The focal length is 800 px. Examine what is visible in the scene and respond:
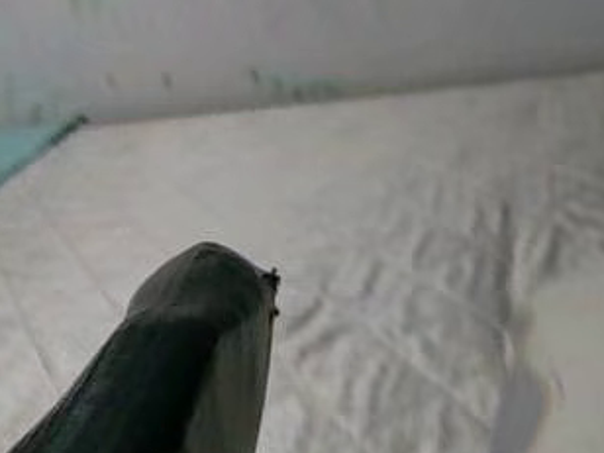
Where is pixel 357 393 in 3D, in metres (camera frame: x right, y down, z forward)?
(0.052, 0.151, 0.718)

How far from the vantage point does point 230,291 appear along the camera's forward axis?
0.09 m

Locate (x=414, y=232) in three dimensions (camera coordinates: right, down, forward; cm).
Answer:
(13.7, 0.7, 95.1)

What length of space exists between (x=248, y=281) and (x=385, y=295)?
0.76 metres

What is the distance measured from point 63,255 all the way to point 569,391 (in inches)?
33.55

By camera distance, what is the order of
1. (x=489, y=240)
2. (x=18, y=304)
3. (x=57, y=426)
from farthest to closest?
(x=18, y=304), (x=489, y=240), (x=57, y=426)

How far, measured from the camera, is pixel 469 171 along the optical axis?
105.2 cm

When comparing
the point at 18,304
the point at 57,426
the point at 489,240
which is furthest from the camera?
the point at 18,304

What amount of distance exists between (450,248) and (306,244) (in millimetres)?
184

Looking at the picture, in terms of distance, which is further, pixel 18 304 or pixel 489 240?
pixel 18 304

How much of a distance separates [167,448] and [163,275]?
2.9 centimetres

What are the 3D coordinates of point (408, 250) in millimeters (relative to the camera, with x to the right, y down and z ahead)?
(125, 27, 917)

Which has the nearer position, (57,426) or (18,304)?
(57,426)

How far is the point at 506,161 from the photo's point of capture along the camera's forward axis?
1.05 m

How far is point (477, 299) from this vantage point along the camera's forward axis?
799mm

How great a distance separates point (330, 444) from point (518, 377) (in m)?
0.27

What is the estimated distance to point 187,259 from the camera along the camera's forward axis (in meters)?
0.10

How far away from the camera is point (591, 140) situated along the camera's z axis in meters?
1.04

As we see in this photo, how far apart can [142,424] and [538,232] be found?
2.829 ft

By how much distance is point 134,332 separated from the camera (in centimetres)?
7.6

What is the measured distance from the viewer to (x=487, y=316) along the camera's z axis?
76.9 cm

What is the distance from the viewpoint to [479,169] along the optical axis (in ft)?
3.45

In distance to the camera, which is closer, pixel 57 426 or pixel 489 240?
pixel 57 426
